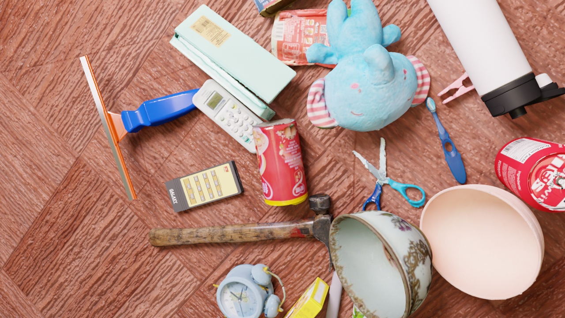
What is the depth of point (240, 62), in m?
0.576
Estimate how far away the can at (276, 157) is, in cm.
60.7
